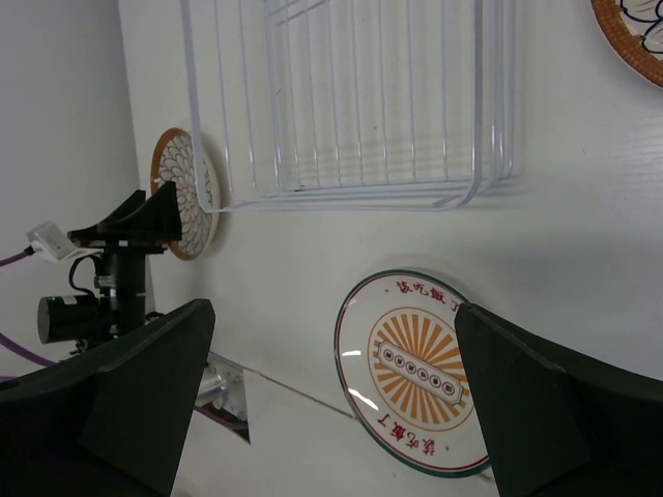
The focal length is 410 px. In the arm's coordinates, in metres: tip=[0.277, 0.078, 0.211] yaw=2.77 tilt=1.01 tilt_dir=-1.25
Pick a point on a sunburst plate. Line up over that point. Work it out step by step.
Sunburst plate: pixel (414, 372)
Spot straight below the gripper: (541, 251)
Offset right in the picture ≈ -0.109 m
Offset up in the picture ≈ -0.131 m
Picture right, in the arm's axes = (cos(yaw), sin(yaw)) = (cos(2.77), sin(2.77)) = (-0.932, 0.363)
Picture up, in the arm's axes = (-sin(yaw), cos(yaw)) = (-0.363, -0.932)
Move = offset right * picture right + offset up * picture up = -0.109 * (-0.932, 0.363) + (-0.131) * (-0.363, -0.932) = (0.149, 0.083) m
Target = tip + move = (0.277, 0.078) + (0.149, 0.083) = (0.426, 0.161) m
Length of the move = sqrt(0.149^2 + 0.083^2) = 0.171 m
Lined up before the move (within 0.02 m)? 0.171 >= 0.02, so no
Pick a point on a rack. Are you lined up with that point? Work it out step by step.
Rack: pixel (343, 104)
Spot straight below the gripper: (541, 251)
Offset right in the picture ≈ -0.200 m
Offset up in the picture ≈ 0.135 m
Picture right, in the arm's axes = (cos(yaw), sin(yaw)) = (cos(2.77), sin(2.77)) = (-0.932, 0.363)
Picture up, in the arm's axes = (-sin(yaw), cos(yaw)) = (-0.363, -0.932)
Move = offset right * picture right + offset up * picture up = -0.200 * (-0.932, 0.363) + 0.135 * (-0.363, -0.932) = (0.137, -0.198) m
Target = tip + move = (0.277, 0.078) + (0.137, -0.198) = (0.414, -0.120) m
Length of the move = sqrt(0.137^2 + (-0.198)^2) = 0.241 m
Lined up (within 0.02 m)? 0.241 >= 0.02, so no
